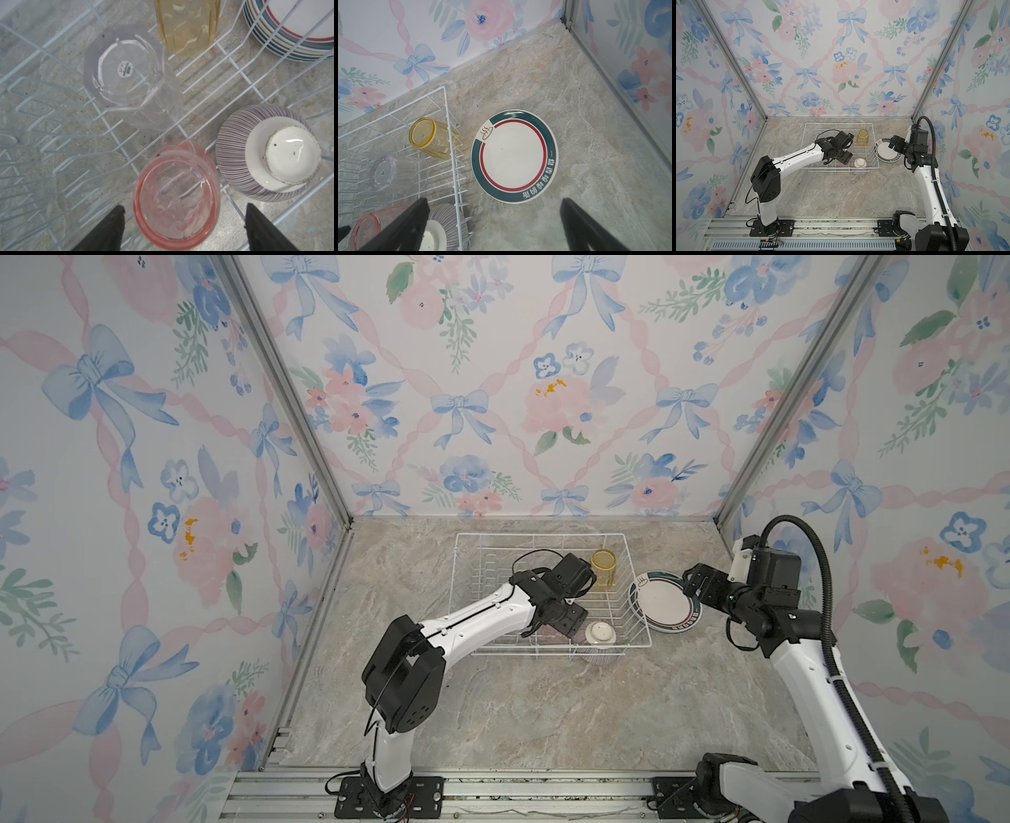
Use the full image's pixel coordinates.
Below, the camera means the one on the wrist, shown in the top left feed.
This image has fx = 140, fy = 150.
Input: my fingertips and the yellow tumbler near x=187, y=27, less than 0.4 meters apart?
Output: Yes
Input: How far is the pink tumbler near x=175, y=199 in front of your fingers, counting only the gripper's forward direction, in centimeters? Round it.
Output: 1 centimeter
